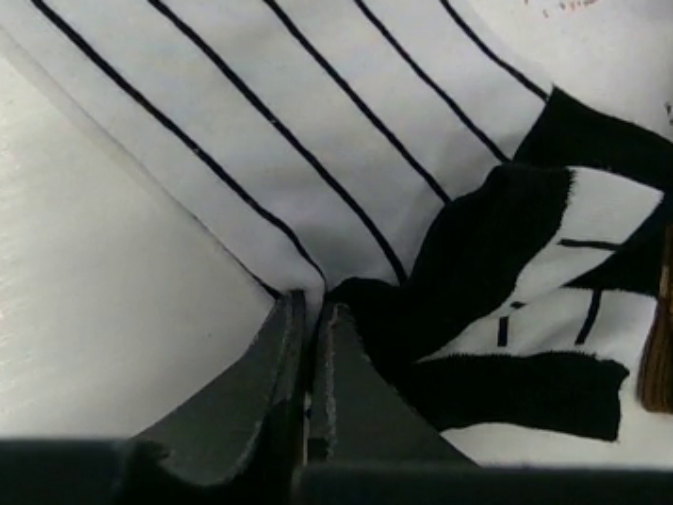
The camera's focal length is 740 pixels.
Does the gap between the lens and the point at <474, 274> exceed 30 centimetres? nope
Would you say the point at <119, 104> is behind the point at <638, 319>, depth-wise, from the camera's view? nope
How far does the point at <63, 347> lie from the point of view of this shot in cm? around 14.4 centimetres
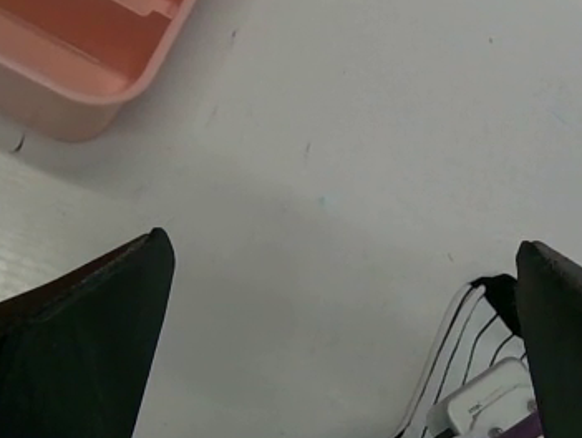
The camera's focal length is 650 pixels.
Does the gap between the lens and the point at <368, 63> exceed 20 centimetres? yep
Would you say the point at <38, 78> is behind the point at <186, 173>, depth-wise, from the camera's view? nope
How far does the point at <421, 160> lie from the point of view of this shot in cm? around 45.8 centimetres
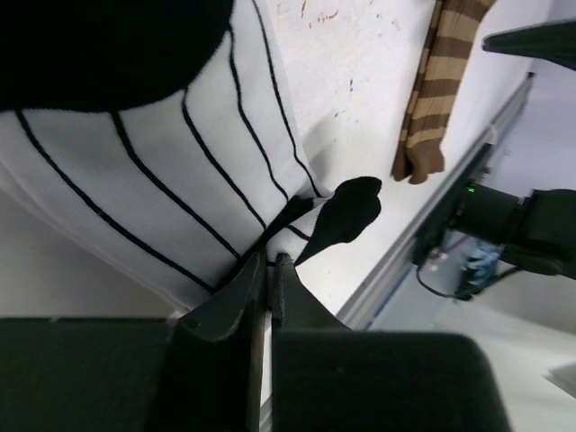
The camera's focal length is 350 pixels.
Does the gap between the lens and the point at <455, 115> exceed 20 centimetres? yep
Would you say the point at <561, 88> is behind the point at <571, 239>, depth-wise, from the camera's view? yep
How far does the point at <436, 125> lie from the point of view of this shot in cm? around 25.9 centimetres
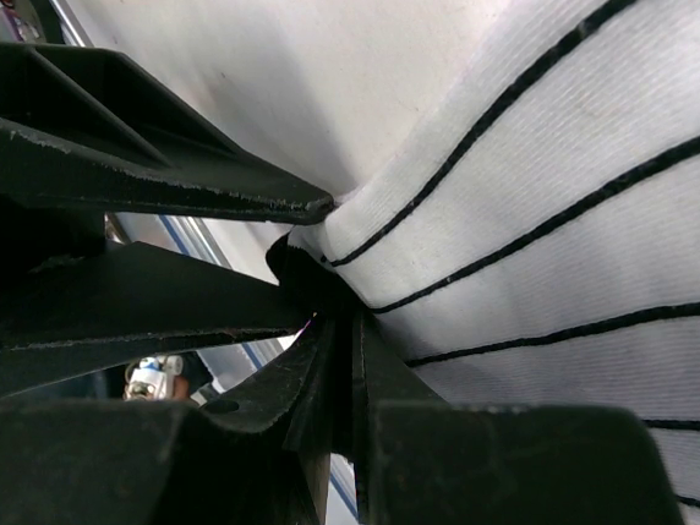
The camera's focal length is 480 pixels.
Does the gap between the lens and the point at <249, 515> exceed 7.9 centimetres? nope
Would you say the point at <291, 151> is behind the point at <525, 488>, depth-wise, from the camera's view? yep
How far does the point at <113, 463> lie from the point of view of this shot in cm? around 3.2 centimetres
